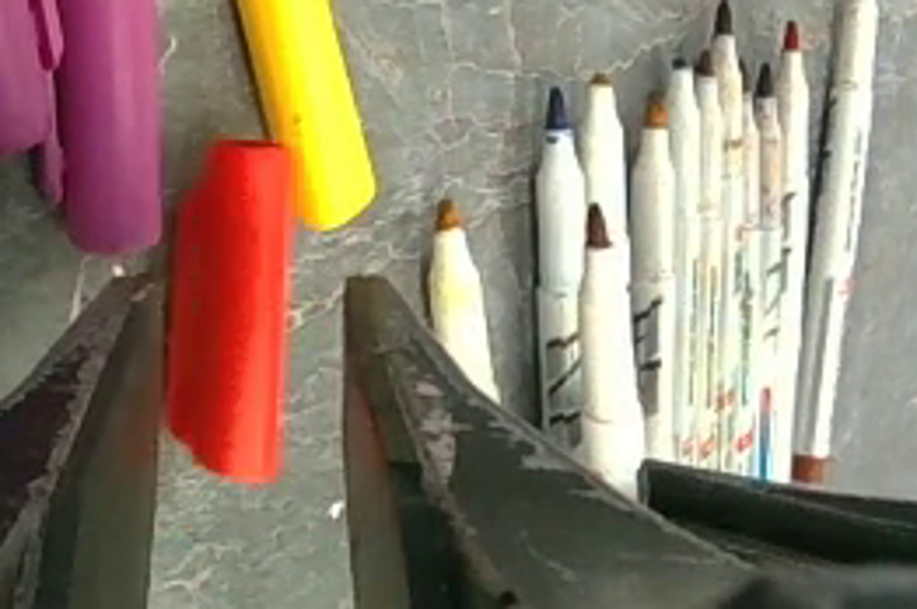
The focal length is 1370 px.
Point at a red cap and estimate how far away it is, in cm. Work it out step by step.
Pixel: (236, 218)
Opposite edges: (221, 473), (236, 141)
Apparent span = √((236 - 221)² + (473 - 141)²) = 332 px
Real span ≈ 4.1 cm
Depth = focal length · real span / apparent span = 1370 · 4.1 / 332 = 16.9 cm
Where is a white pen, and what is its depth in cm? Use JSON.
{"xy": [859, 26], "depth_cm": 33.2}
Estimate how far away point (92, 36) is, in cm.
14.7
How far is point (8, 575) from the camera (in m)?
0.07
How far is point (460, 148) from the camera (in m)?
0.22
